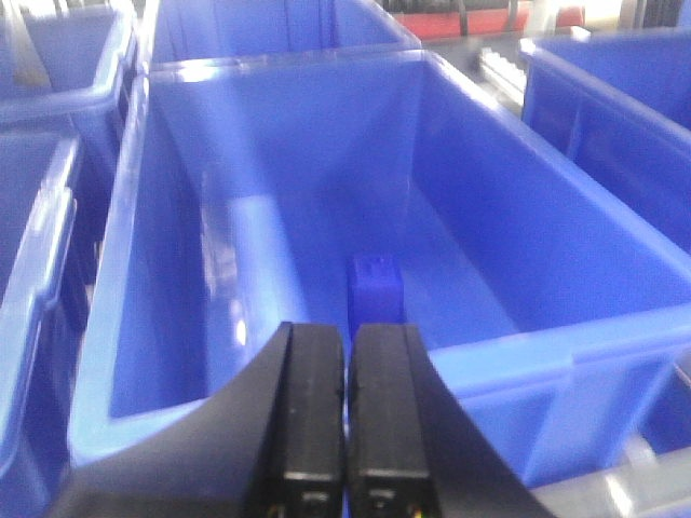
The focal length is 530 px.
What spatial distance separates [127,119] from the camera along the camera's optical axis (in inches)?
20.42

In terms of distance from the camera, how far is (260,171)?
0.678 meters

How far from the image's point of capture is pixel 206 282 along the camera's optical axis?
56.9 cm

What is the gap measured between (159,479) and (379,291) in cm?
39.3

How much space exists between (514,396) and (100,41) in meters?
0.688

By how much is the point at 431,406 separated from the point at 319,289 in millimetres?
467

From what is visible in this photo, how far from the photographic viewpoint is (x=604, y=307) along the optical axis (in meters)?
0.381

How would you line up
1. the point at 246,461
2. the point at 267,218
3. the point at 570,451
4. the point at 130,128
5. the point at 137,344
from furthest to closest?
the point at 267,218
the point at 130,128
the point at 570,451
the point at 137,344
the point at 246,461

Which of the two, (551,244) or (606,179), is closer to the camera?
(551,244)

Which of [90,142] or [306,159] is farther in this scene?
[306,159]

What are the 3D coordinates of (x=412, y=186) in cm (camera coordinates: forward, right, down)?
(71.7, 10.7, -6.8)

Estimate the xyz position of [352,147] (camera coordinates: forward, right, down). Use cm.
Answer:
(68.8, 2.5, -11.5)

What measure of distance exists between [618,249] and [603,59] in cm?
45.0

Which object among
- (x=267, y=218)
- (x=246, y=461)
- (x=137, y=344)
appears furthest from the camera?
(x=267, y=218)

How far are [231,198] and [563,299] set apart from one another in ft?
1.383

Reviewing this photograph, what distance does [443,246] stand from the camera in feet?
2.003

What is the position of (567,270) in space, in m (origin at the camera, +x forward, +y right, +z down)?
(0.416, 0.181, 0.026)

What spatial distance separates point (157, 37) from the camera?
75.9cm

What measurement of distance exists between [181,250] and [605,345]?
40.5 centimetres

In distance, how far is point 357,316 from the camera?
466 millimetres

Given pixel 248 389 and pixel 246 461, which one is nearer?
pixel 246 461

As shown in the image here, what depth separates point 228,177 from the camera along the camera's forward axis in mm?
673

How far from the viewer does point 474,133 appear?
0.538 metres
